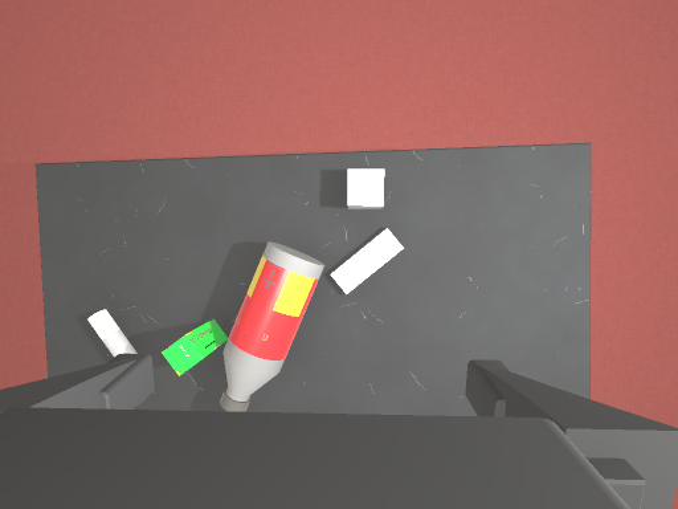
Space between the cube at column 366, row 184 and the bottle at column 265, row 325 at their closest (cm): 6.7 cm
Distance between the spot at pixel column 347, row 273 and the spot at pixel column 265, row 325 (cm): 10.7 cm
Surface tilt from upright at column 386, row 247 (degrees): 90 degrees
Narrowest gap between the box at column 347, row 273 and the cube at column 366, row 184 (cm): 2.2 cm
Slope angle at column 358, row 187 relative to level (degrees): 0 degrees
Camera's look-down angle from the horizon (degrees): 86 degrees
